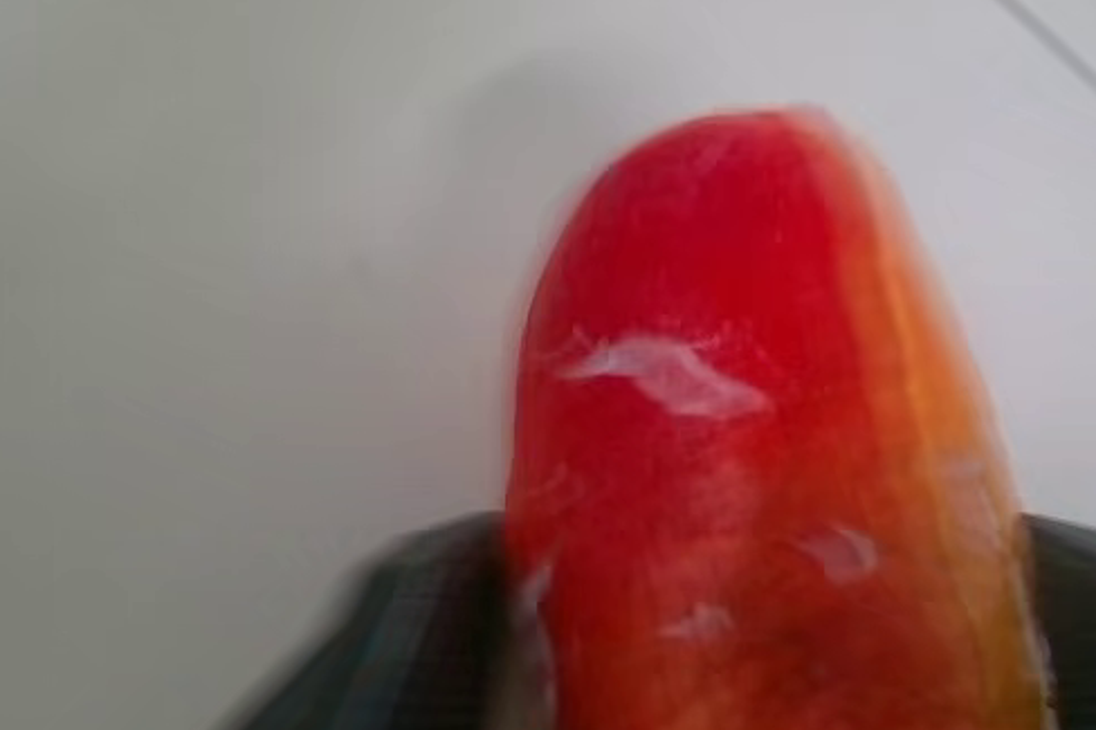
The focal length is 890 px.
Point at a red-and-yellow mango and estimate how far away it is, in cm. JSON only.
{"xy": [771, 632], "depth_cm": 7.0}
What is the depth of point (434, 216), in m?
0.113
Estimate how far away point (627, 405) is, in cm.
7.7
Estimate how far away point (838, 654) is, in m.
0.070
